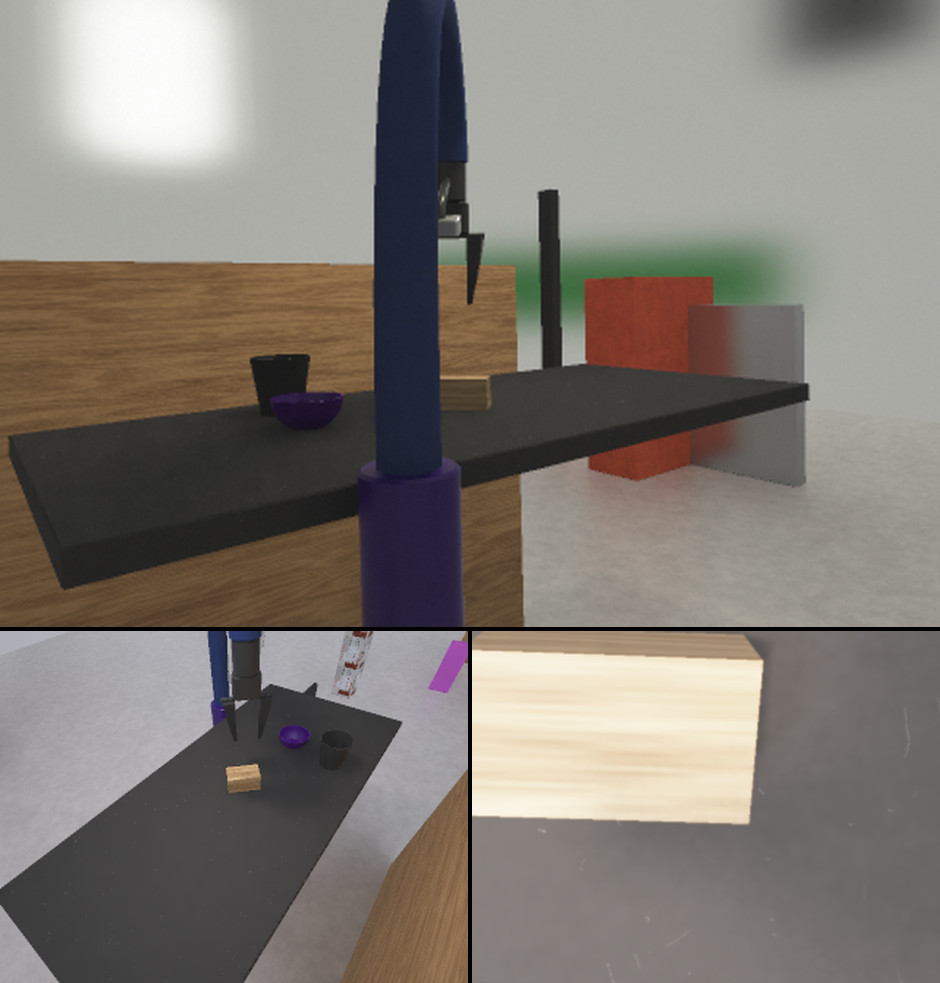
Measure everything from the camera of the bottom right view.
[request] Find the distance between the block near column 609, row 723 and the surface at column 727, row 950.
A: 72 mm B: 125 mm
[reply] B
[request] closest to cam between the surface at column 760, row 969 and the block near column 609, row 723?
A: the surface at column 760, row 969 B: the block near column 609, row 723
[reply] B
[request] Depth estimate for the surface at column 727, row 950, please.
A: 299 mm B: 1844 mm C: 1006 mm D: 548 mm
[reply] A
[request] The surface at column 576, row 751 and the surface at column 877, row 908: which is further from the camera?
A: the surface at column 576, row 751 B: the surface at column 877, row 908
[reply] B
[request] How far into the scene is the surface at column 721, row 745, counting from the camera?
A: 130 mm B: 217 mm
[reply] B
